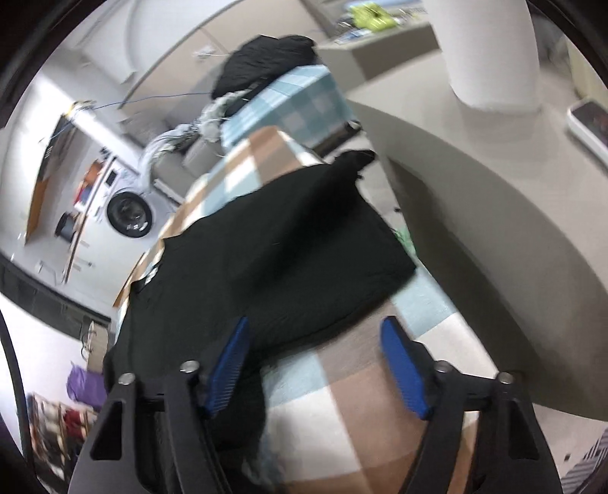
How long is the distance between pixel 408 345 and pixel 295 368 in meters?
0.101

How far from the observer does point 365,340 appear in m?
0.144

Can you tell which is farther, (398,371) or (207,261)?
(207,261)

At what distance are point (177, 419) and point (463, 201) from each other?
0.679ft

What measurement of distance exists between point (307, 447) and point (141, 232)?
84.50 inches

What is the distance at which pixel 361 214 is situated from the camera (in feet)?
0.590

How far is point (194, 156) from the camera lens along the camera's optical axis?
132.5 cm

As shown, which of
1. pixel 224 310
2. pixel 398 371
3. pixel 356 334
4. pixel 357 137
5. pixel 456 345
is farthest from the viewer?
pixel 357 137

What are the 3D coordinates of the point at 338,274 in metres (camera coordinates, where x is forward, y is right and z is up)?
(0.168, 0.020, -0.009)

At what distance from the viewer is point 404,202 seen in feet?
0.969

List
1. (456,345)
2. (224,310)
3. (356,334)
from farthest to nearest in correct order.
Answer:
(224,310) → (356,334) → (456,345)

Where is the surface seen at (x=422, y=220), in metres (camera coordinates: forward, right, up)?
(0.279, 0.145, 0.054)

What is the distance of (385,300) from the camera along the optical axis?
148 millimetres

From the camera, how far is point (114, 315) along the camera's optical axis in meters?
2.166

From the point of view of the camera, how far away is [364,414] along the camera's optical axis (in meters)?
0.121

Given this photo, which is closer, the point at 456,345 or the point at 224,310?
the point at 456,345

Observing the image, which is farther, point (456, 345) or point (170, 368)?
point (170, 368)

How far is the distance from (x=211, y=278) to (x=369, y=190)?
2.197 ft

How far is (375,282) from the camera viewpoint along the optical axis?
0.150 m

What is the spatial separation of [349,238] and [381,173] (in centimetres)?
72.0

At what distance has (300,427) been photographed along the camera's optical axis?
0.447 ft

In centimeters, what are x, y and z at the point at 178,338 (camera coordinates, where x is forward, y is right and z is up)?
(25.2, -16.9, -9.7)

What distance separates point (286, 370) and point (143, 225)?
2.067m
